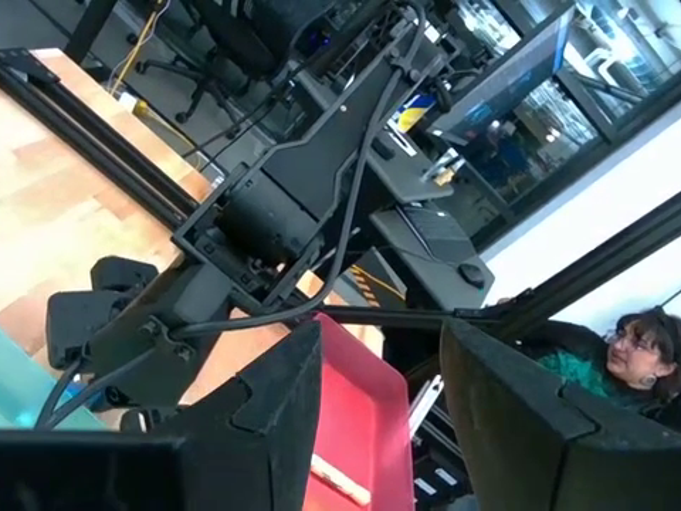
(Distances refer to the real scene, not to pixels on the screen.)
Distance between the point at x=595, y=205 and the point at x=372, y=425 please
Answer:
106.8in
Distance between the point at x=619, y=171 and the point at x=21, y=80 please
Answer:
121.8in
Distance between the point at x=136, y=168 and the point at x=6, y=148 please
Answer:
6.4in
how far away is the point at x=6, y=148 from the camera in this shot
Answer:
20.5in
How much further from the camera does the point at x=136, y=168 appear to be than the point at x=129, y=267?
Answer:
8.6in
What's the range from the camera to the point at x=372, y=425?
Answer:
27.8in
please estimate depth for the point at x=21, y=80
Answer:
22.8in
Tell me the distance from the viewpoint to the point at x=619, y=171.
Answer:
111.4in
